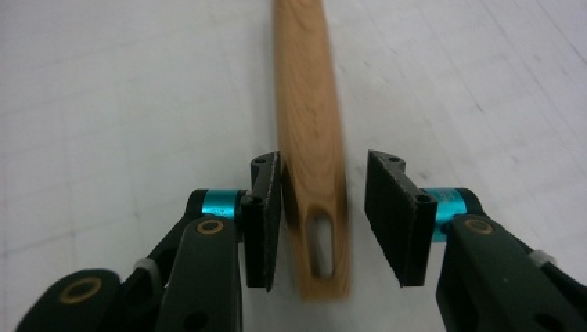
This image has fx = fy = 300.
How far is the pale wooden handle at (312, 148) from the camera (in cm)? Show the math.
True size ≈ 1.9 cm
Endpoints: (281, 151), (340, 146)
Size in the image = √((340 − 281)² + (151 − 146)²) = 59 px
Distance = focal length × true size / size in the image = 300 × 1.9 / 59 = 9.7 cm
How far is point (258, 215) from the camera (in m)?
0.067
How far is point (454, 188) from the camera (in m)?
0.075
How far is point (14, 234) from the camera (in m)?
0.108
